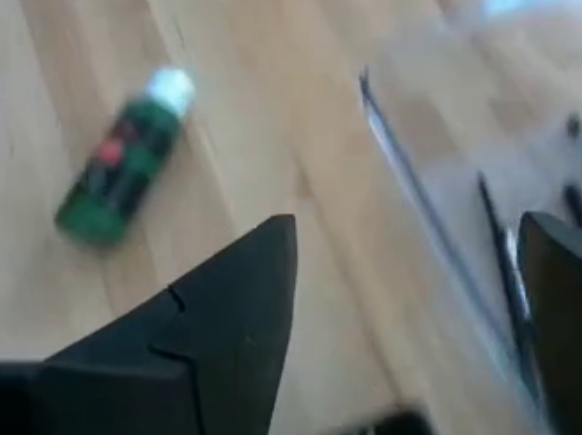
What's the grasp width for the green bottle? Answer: 3.1 cm
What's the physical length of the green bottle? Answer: 10.3 cm
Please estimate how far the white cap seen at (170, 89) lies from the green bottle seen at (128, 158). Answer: 4.7 cm
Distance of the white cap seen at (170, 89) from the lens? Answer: 31.6 cm
